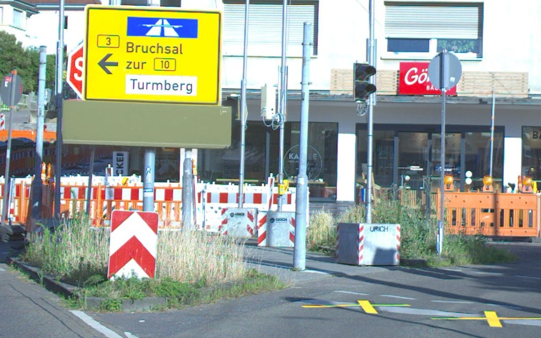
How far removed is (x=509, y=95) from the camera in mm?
36418

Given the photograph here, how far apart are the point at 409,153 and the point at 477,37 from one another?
341 cm

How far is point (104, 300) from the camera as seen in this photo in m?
16.0

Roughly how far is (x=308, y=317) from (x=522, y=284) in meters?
5.86

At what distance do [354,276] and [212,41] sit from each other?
4.17 meters

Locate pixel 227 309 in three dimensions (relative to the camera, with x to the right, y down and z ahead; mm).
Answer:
(-467, 1507, 16471)

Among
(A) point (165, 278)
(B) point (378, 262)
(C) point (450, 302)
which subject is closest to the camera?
(A) point (165, 278)

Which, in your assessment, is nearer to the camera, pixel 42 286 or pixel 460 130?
pixel 42 286

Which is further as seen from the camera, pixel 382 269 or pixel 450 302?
pixel 382 269

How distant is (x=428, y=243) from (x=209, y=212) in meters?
9.94

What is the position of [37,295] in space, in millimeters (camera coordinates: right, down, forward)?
(-2778, 1499, 18163)

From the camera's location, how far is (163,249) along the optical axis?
16.4 meters

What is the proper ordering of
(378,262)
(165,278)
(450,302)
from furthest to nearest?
(378,262), (450,302), (165,278)

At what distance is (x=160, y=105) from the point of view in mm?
18730

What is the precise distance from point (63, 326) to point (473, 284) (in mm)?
7498

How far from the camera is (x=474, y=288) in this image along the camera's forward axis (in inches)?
771

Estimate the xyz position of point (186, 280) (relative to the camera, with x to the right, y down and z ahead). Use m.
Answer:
(-0.94, 1.25, 17.20)

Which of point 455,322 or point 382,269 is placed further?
point 382,269

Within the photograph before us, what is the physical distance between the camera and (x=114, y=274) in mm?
18154

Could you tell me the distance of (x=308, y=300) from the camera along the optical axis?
57.3 ft

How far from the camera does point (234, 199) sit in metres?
35.3

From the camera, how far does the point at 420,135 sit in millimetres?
43165

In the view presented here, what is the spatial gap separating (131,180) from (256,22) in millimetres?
5492
